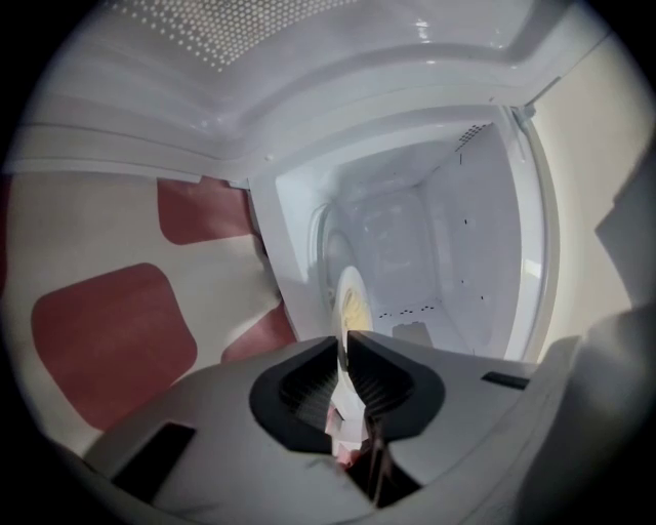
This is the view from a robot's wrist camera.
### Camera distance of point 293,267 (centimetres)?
12.1 centimetres

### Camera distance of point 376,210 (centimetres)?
34.7 centimetres

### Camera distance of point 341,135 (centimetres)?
8.4 centimetres

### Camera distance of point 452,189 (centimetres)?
19.5 centimetres

